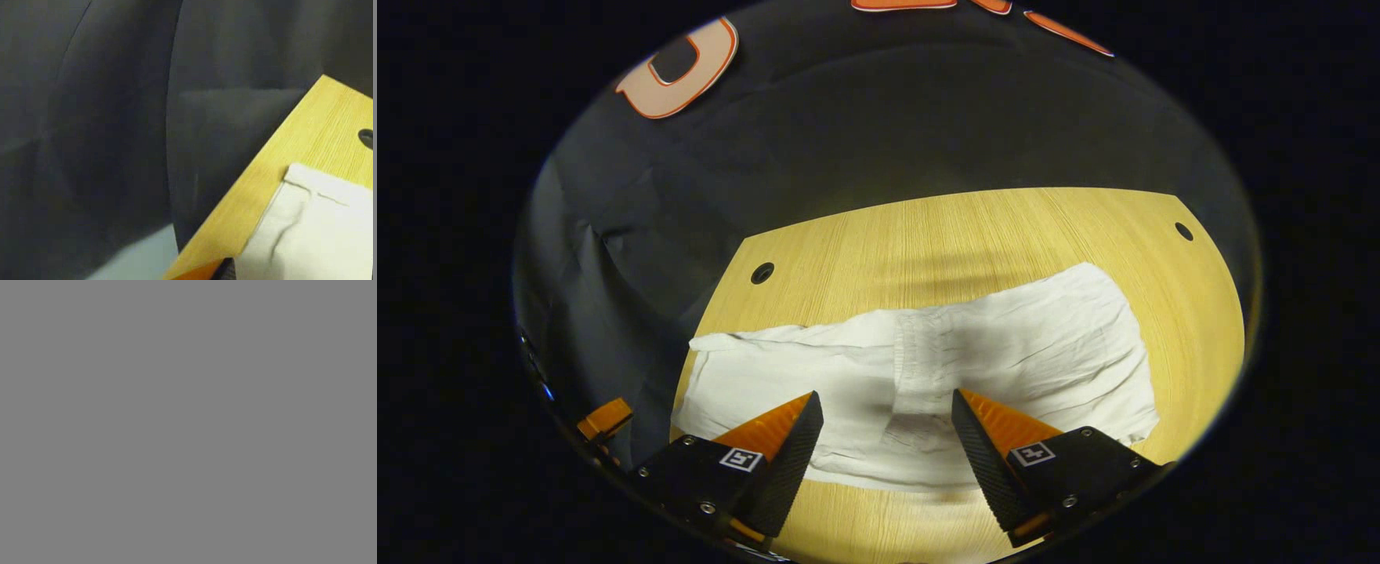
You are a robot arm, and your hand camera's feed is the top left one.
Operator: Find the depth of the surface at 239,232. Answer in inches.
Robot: 9.3 inches.
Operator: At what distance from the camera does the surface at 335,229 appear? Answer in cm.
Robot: Looks like 22.5 centimeters.
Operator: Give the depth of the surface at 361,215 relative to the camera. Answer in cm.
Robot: 23.0 centimeters.
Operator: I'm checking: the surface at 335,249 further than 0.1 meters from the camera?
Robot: Yep
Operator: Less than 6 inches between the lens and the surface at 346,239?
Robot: Nope
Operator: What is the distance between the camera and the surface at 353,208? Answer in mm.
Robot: Maybe 236 millimeters.
